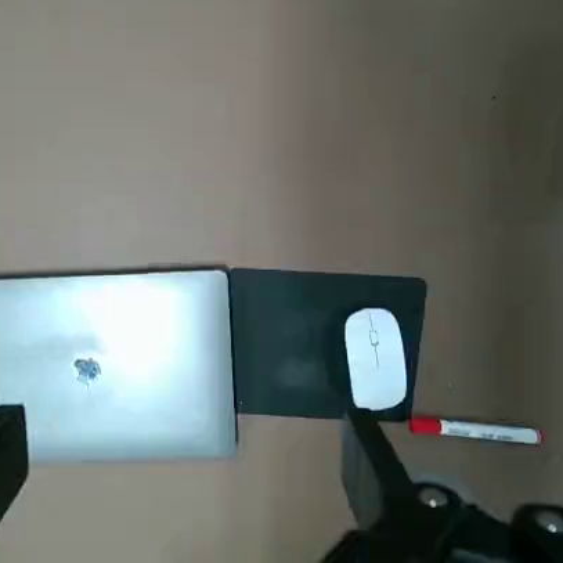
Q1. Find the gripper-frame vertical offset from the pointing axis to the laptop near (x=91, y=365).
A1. 0.137 m down

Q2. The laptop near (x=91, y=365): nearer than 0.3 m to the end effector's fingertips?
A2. No

